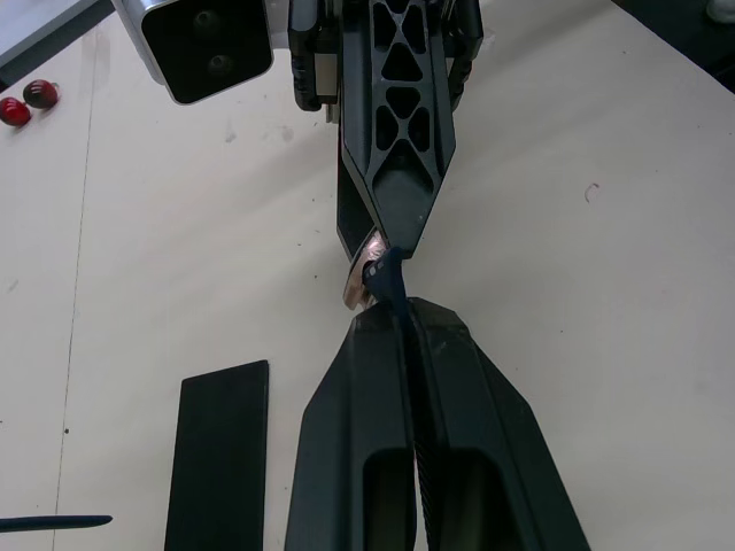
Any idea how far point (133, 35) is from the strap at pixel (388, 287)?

11.7 centimeters.

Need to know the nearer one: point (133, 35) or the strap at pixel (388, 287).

The strap at pixel (388, 287).

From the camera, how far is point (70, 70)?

55.8 centimeters.

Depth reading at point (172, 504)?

22.9 centimeters.

